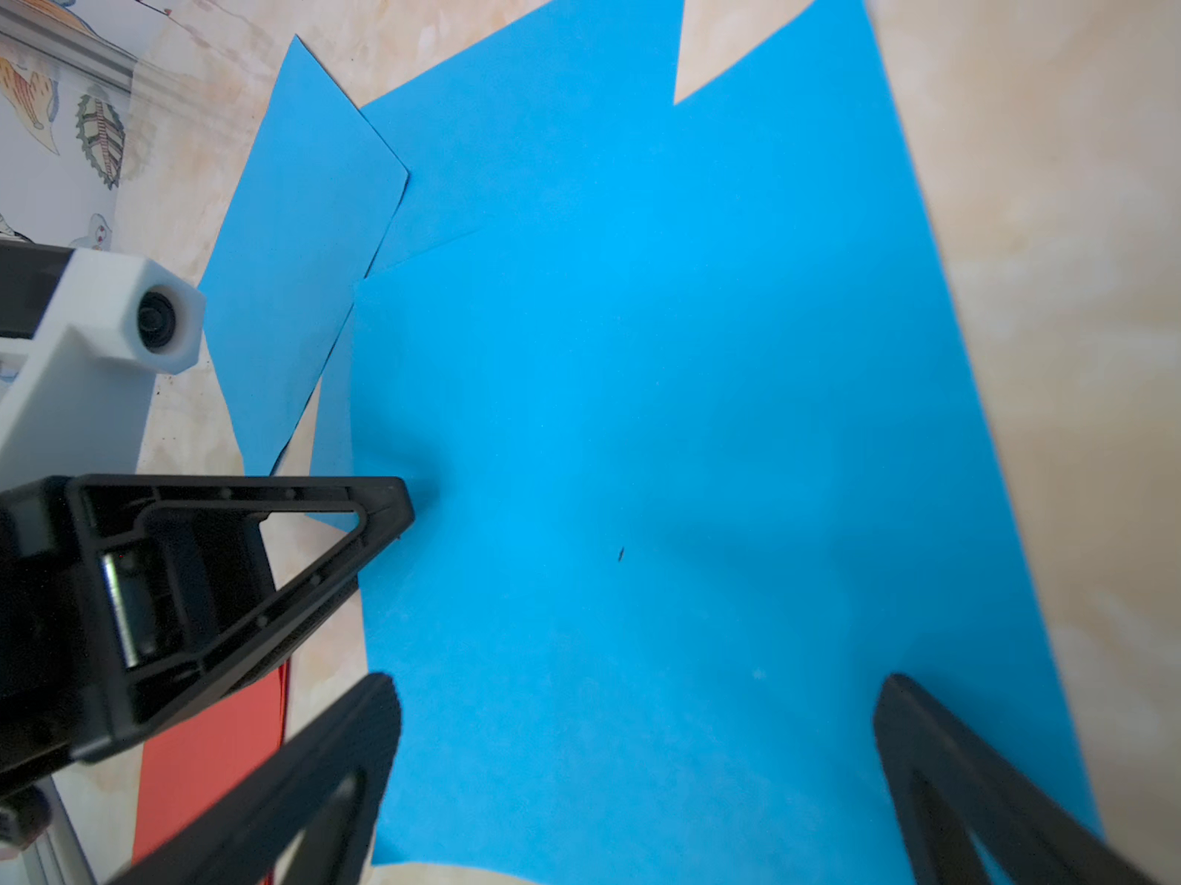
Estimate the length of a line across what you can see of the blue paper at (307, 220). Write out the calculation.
Physical span ≈ 18.3 cm
Opposite edges: (232, 422), (351, 104)
Span in pixels = sqrt((351 - 232)^2 + (422 - 104)^2) = 340 px
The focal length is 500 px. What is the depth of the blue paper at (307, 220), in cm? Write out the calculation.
Depth = focal length * physical span / span in pixels = 500 * 18.3 / 340 = 26.9 cm
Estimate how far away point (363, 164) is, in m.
0.237
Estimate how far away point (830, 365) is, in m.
0.108
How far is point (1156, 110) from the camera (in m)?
0.083
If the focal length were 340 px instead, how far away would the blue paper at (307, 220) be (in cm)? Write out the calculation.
Depth = focal length * physical span / span in pixels = 340 * 18.3 / 340 = 18.3 cm
